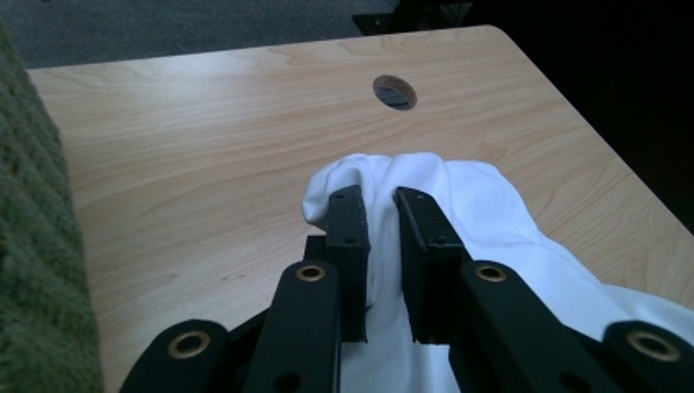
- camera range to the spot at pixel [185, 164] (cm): 25.7
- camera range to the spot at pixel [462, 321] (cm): 7.2
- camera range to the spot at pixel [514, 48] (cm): 49.4
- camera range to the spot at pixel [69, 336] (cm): 14.8
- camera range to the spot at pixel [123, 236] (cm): 22.0
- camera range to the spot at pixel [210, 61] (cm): 31.5
